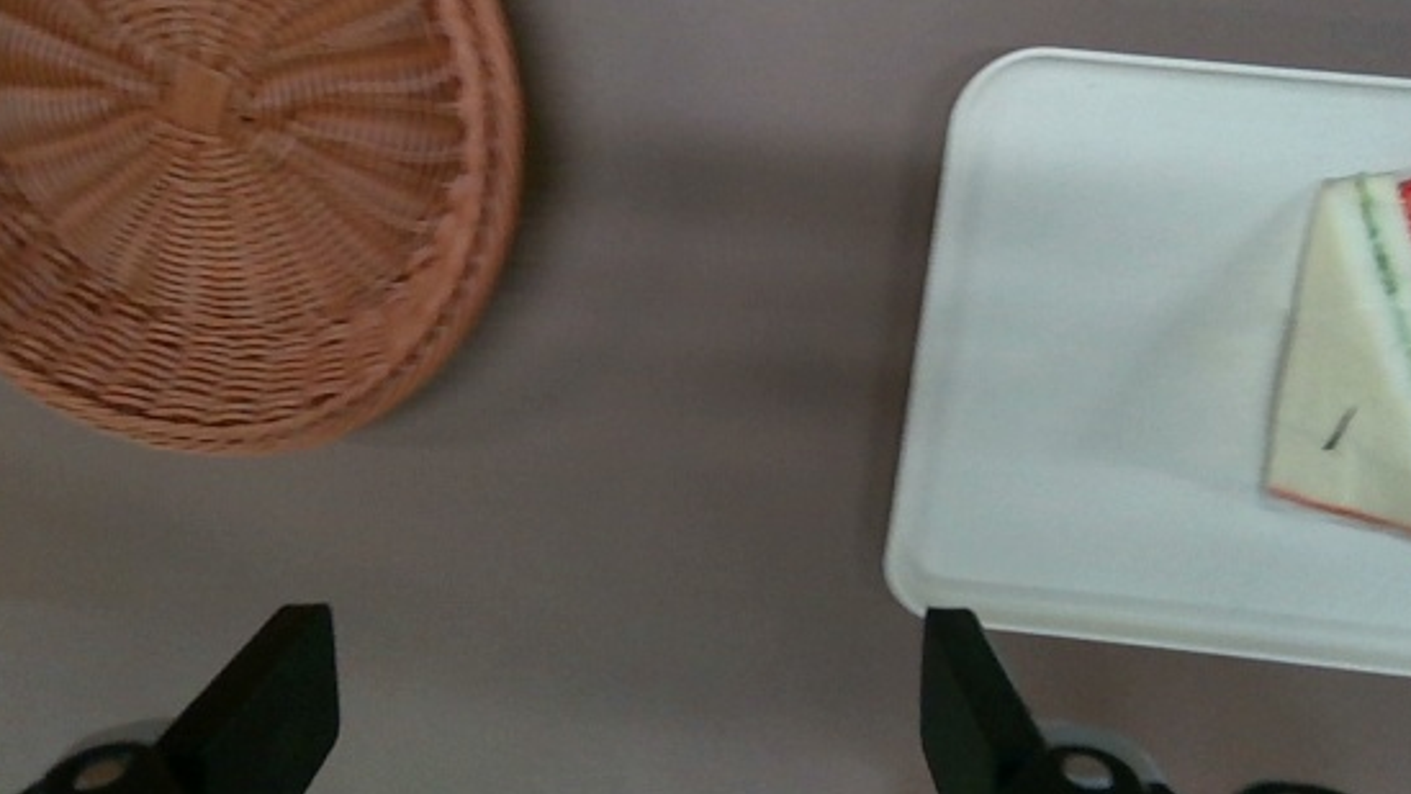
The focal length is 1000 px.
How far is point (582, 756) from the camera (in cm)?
52.9
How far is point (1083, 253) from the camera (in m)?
0.416
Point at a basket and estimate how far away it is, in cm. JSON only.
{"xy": [168, 57], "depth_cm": 41.8}
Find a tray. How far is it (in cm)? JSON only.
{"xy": [1091, 417], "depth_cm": 43.9}
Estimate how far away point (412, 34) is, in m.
0.403
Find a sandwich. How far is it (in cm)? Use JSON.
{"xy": [1402, 358], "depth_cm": 41.0}
